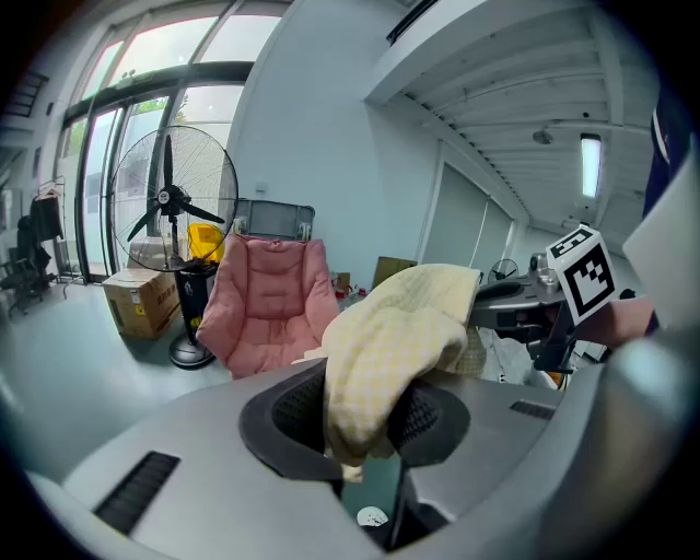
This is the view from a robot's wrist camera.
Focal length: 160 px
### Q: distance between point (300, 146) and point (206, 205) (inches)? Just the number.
41.6

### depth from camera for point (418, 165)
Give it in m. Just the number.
1.752

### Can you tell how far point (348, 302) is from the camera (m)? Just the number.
1.273

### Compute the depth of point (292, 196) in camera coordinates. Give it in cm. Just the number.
142.0

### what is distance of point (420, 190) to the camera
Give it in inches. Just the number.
74.4

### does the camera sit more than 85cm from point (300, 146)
yes

